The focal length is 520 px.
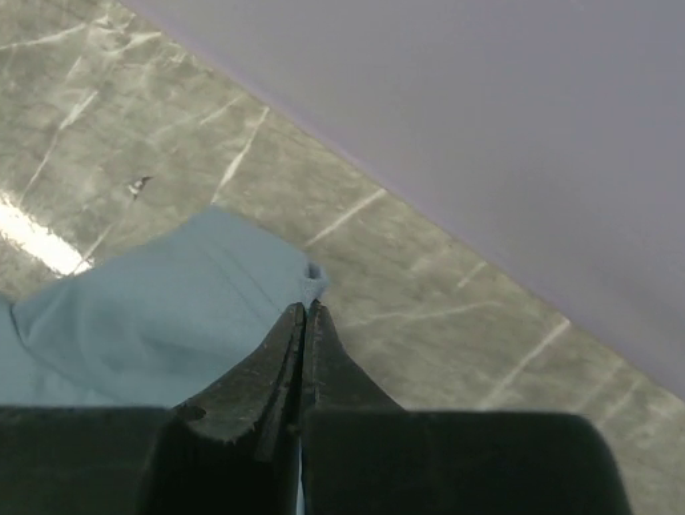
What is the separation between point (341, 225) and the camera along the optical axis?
1.087 ft

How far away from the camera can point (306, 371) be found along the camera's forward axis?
97 mm

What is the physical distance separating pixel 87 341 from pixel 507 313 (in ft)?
0.836

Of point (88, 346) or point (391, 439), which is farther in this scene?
point (88, 346)

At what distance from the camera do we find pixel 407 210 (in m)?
0.342

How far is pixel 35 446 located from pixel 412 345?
303 mm

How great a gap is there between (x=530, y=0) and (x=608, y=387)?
0.248 meters

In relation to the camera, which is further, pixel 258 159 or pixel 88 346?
pixel 258 159

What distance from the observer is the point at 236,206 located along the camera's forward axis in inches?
12.61

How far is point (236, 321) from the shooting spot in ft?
0.969

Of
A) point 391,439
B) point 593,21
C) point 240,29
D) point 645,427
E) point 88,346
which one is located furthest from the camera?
point 645,427

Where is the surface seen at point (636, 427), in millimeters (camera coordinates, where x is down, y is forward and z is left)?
(111, 345, -192)

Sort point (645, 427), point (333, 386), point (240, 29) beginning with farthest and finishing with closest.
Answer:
point (645, 427), point (240, 29), point (333, 386)

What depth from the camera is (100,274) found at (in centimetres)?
29.2

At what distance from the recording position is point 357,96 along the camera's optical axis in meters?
0.318

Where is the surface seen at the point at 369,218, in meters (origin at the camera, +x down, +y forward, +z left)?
(-0.025, 0.336, -0.017)

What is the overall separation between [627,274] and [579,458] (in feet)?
1.038

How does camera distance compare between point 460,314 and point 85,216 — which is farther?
point 460,314

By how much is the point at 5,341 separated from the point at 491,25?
299 mm

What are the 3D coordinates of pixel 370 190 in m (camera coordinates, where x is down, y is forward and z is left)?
(-0.043, 0.340, -0.018)

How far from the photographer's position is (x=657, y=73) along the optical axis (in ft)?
0.726

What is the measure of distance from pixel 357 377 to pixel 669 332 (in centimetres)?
30.3

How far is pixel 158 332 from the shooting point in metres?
0.288
